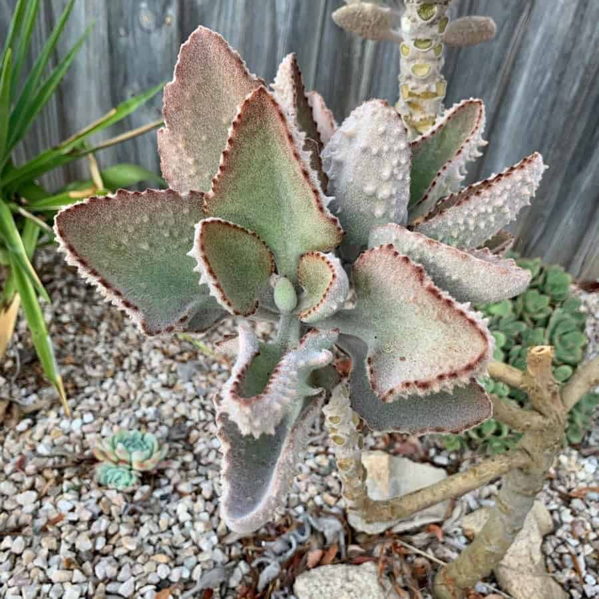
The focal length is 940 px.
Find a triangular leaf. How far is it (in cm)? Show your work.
Pixel: (272, 186)
Edges: (240, 107), (295, 279)
Apparent span = √((295 - 240)² + (279 - 107)²) = 181 px
Physical span ≈ 12.8 cm
Distance = focal length × physical span / apparent span = 940 × 12.8 / 181 = 66.5 cm
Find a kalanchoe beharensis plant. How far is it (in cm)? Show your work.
Pixel: (307, 258)
Edges: (159, 150), (490, 410)
Apparent span = √((490 - 159)² + (410 - 150)²) = 421 px
Physical span ≈ 30.6 cm
Distance = focal length × physical span / apparent span = 940 × 30.6 / 421 = 68.3 cm
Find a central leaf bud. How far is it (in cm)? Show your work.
Pixel: (285, 295)
Edges: (282, 277), (287, 312)
Apparent span = √((287 - 282)² + (312 - 277)²) = 35 px
Physical span ≈ 2.7 cm
Distance = focal length × physical span / apparent span = 940 × 2.7 / 35 = 72.5 cm
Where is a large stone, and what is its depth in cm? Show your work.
Pixel: (397, 486)
Edges: (362, 462), (446, 511)
Apparent span = √((446 - 362)² + (511 - 462)²) = 97 px
Physical span ≈ 14.2 cm
Distance = focal length × physical span / apparent span = 940 × 14.2 / 97 = 137.6 cm
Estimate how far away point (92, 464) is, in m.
1.389
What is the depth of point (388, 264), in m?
0.651
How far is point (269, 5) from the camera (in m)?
1.708
